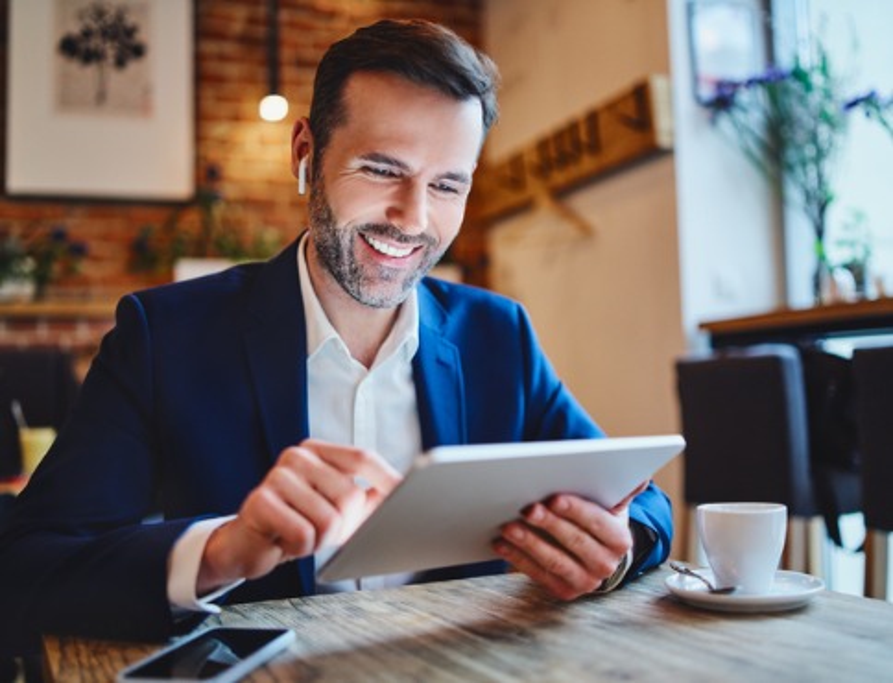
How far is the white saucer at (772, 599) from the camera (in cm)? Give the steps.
Edge pixels: (666, 587), (824, 587)
Physical span ≈ 14.6 cm
Span in pixels = 824 - 666 = 158 px
Focal length ≈ 910 px
Depth = focal length × physical span / span in pixels = 910 × 14.6 / 158 = 84.1 cm
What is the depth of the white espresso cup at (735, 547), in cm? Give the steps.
Edge pixels: (699, 537), (786, 537)
Physical span ≈ 8.3 cm
Span in pixels = 786 - 699 = 87 px
Depth = focal length × physical span / span in pixels = 910 × 8.3 / 87 = 86.8 cm
